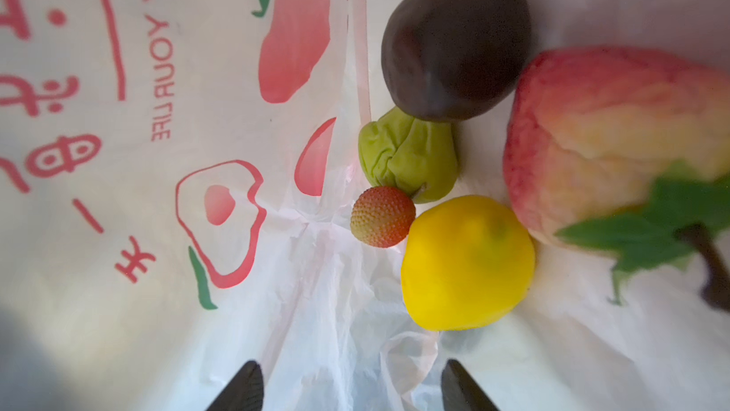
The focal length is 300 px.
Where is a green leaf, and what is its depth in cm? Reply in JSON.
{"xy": [671, 211], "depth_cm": 6.2}
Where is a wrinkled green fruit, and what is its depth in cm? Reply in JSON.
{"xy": [407, 154], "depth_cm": 17.7}
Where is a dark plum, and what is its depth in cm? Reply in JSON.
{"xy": [454, 43], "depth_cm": 11.6}
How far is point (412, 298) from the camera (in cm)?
15.8
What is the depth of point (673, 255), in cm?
6.8
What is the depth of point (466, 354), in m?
0.19
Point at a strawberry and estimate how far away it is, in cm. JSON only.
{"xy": [381, 217], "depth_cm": 17.6}
